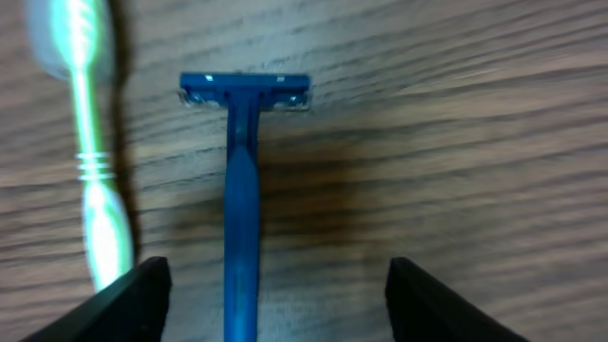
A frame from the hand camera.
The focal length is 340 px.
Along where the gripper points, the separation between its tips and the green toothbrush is 1.1 inches.
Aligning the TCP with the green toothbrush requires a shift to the left.
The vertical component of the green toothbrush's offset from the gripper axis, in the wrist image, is 2.7 inches up.
